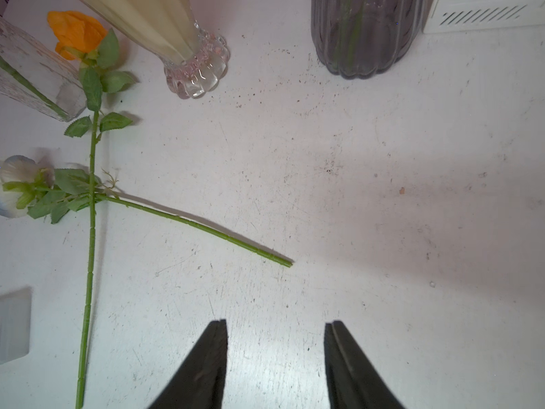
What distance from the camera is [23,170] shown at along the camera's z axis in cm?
32.1

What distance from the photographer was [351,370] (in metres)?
0.063

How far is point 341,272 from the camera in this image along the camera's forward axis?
0.210m

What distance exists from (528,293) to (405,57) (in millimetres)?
221

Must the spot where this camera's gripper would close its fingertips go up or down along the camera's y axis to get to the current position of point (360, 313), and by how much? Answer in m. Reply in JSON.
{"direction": "down", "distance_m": 0.039}

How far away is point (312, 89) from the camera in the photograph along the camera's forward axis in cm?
25.5

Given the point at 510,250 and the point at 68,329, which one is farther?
the point at 68,329

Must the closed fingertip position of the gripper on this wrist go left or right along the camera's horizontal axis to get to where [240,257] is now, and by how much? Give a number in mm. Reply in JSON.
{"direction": "left", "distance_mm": 38}

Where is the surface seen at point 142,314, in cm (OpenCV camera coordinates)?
(-14.7, 11.6, 26.4)

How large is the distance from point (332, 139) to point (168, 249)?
218 millimetres

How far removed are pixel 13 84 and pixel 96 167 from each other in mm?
134

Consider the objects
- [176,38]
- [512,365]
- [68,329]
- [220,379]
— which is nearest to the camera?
[220,379]

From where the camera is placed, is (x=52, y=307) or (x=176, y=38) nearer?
(x=176, y=38)

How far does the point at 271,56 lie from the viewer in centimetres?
28.0

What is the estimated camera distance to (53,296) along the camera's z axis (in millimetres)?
310

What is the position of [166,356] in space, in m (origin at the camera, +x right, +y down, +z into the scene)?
(-0.112, 0.149, 0.246)

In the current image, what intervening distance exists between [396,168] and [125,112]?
36.6 centimetres

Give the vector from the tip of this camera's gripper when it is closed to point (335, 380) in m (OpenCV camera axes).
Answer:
(0.015, -0.002, -0.029)

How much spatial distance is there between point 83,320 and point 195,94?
291 millimetres

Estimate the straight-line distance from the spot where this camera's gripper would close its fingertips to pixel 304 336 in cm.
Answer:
13.3

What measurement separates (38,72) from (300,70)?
1.144ft

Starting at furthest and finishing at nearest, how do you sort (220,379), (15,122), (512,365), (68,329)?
(15,122)
(68,329)
(512,365)
(220,379)

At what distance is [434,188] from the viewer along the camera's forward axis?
20.0 cm

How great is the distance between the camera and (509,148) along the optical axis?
0.618 feet

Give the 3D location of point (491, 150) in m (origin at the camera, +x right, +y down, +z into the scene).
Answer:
(0.191, -0.044, 0.192)

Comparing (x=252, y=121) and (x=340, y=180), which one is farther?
(x=252, y=121)

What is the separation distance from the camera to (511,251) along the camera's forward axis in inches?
6.91
